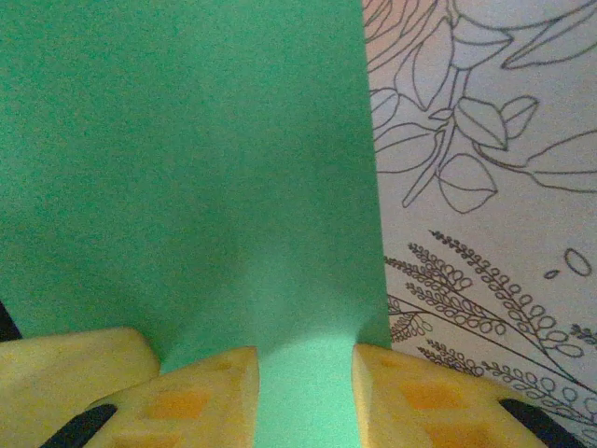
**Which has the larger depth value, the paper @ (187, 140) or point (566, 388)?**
the paper @ (187, 140)

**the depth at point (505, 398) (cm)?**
6.3 cm

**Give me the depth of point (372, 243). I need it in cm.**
7.4 cm

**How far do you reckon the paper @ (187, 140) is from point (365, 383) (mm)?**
67 mm

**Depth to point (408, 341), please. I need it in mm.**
80 mm

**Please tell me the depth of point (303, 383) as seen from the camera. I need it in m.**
0.104 m

